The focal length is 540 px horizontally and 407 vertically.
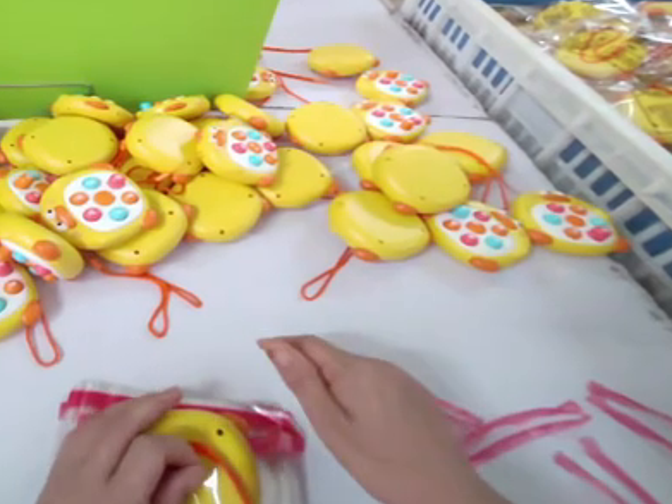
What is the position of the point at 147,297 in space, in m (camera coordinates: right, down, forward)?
(-0.149, 0.054, 0.456)

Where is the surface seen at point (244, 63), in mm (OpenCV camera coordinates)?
(-80, -249, 527)

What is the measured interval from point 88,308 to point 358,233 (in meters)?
0.24

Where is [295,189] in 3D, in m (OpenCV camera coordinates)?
(-0.034, -0.075, 0.542)

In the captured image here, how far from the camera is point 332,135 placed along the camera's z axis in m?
0.62

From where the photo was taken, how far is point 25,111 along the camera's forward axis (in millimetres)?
490

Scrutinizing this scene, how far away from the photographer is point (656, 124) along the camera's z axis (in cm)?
64.6

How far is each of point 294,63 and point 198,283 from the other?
1.476 feet

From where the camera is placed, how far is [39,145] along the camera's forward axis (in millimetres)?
442

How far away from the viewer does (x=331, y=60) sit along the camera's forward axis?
2.354 feet

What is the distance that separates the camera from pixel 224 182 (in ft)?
1.64

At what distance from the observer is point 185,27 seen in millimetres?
449

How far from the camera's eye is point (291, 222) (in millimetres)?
544

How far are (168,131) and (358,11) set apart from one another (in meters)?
0.63

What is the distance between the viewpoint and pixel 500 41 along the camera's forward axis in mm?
749
